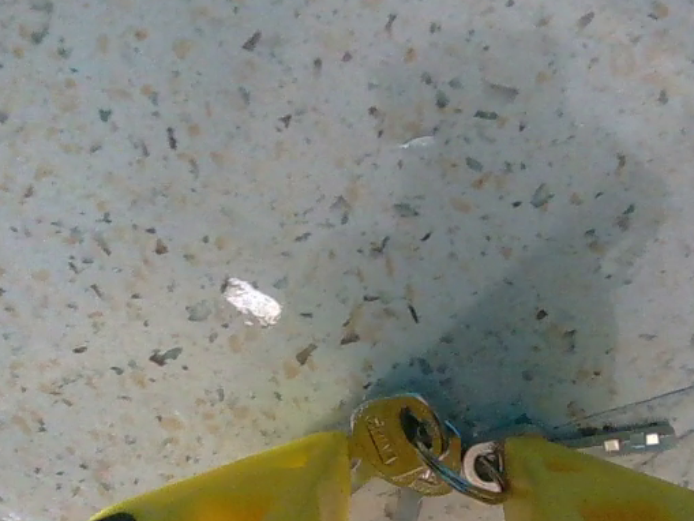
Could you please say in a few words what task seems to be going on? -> Picking up or moving keys
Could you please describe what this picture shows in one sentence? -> Two yellow gripper fingers hold a brass-coloured key with metal rings above a pale speckled surface, which has a shadow and a small bright patch on it.
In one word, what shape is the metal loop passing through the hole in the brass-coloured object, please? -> Ring
